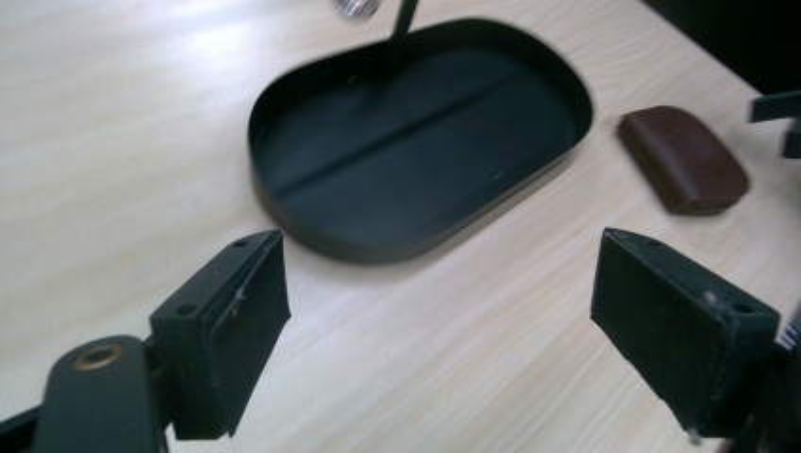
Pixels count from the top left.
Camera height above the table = 0.23 m.
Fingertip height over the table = 0.13 m.
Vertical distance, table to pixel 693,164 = 0.03 m.
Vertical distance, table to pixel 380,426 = 0.00 m.
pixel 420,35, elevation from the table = 0.02 m.
